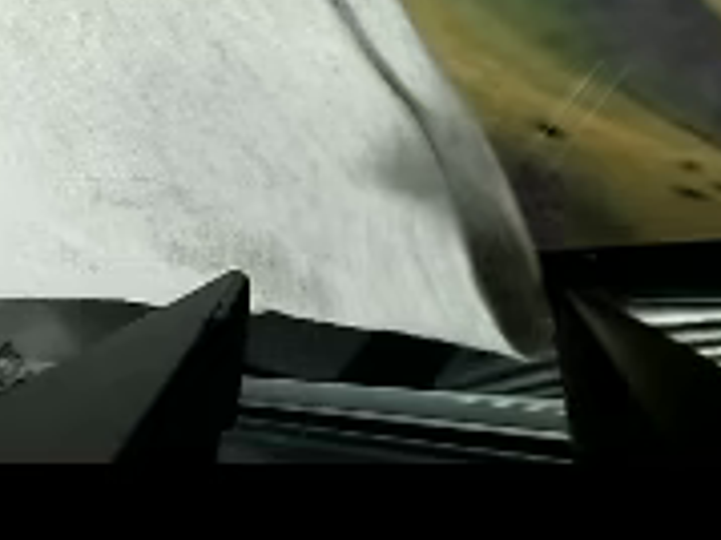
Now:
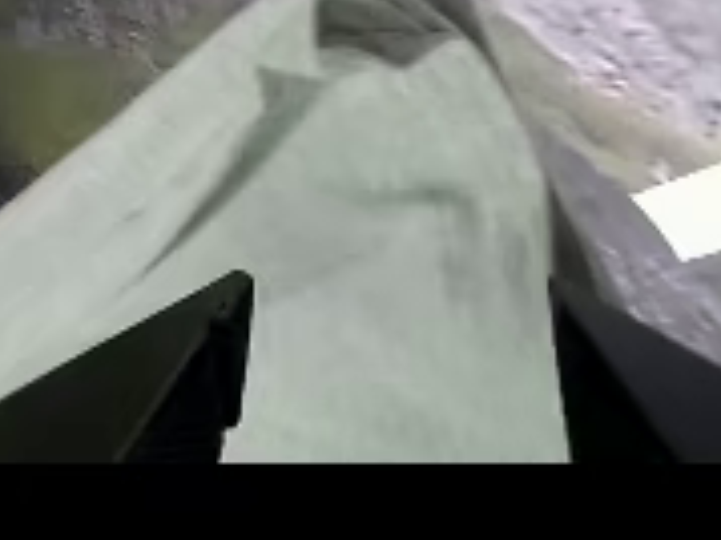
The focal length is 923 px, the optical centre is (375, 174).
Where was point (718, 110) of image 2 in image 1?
out of view
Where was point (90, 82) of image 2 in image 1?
out of view
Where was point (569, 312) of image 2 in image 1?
on the gripper
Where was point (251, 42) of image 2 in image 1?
out of view
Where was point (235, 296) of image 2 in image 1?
on the gripper
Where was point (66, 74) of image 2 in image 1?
out of view
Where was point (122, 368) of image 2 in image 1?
on the gripper
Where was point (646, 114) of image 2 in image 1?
out of view
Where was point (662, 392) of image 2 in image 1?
on the gripper
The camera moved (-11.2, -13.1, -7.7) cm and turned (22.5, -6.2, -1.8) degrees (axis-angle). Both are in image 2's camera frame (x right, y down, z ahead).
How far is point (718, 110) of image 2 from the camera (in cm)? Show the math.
In image 1: out of view, so can't triangulate
Depth by eye ≈ 21.9 cm
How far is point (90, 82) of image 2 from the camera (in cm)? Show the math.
In image 1: out of view, so can't triangulate
Depth by eye ≈ 35.2 cm
